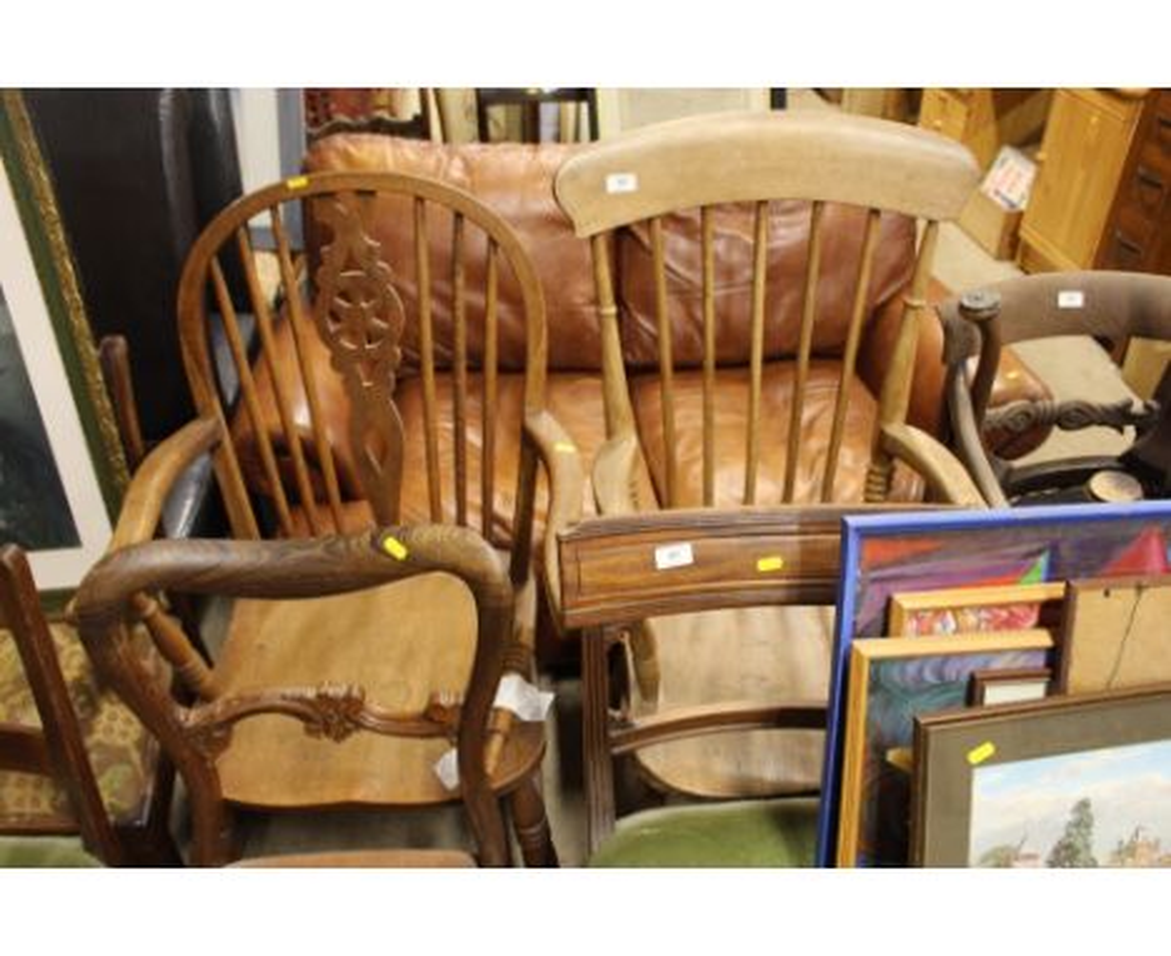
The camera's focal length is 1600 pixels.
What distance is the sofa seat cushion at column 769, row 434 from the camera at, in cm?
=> 262.8
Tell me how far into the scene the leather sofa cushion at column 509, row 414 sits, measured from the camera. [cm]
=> 271.2
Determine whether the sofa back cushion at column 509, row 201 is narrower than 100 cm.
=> Yes.
